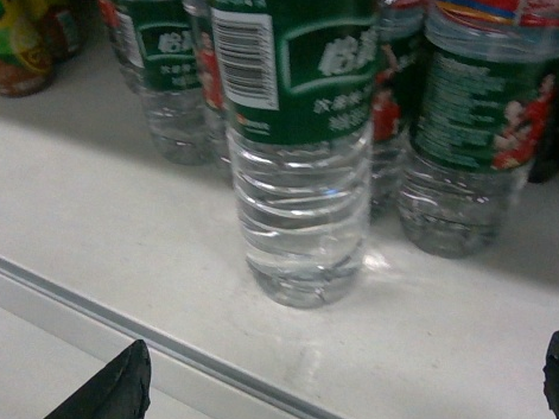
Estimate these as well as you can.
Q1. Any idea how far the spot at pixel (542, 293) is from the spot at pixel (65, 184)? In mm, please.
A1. 316 millimeters

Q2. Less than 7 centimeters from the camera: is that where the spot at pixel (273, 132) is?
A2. no

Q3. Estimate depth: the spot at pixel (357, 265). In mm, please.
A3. 237 millimeters

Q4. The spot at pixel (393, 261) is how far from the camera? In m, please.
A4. 0.266 meters

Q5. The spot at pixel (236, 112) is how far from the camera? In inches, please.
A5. 6.8 inches

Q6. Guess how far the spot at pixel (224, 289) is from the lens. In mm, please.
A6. 260 millimeters

